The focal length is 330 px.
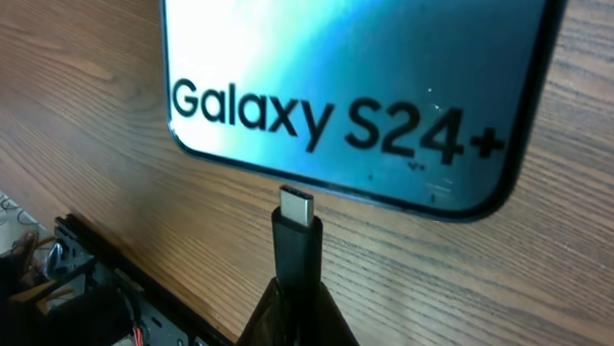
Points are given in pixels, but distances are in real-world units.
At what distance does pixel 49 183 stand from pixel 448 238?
50.6 centimetres

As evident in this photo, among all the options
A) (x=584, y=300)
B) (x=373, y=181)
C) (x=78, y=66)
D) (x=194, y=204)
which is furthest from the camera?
(x=78, y=66)

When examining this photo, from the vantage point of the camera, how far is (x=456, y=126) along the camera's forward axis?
0.053 meters

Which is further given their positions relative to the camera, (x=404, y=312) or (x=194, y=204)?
(x=194, y=204)

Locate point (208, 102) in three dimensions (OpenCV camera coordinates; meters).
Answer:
(-0.022, -0.016, 0.074)

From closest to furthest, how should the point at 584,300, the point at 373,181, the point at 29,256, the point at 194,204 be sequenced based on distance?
the point at 373,181 → the point at 584,300 → the point at 194,204 → the point at 29,256

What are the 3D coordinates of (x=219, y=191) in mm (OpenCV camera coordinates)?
(-82, 18, 309)

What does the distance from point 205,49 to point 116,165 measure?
36.1 centimetres

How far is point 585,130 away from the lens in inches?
7.10

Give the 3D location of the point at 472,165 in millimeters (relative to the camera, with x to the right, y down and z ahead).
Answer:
(27, -1, 53)

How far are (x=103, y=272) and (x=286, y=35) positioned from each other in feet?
1.361

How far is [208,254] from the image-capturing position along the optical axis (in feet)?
1.086

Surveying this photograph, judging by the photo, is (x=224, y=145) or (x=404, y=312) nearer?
(x=224, y=145)

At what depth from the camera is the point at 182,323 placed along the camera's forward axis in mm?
339

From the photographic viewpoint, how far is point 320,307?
0.242ft

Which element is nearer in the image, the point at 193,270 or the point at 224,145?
the point at 224,145

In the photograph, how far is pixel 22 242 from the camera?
6.324ft

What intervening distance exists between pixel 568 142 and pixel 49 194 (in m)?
0.577

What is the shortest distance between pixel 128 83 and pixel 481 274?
1.184 feet

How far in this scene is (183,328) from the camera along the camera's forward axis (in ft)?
1.098

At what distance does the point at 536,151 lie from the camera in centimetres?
19.2

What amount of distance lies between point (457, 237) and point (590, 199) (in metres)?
0.074

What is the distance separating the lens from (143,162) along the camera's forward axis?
35.1cm
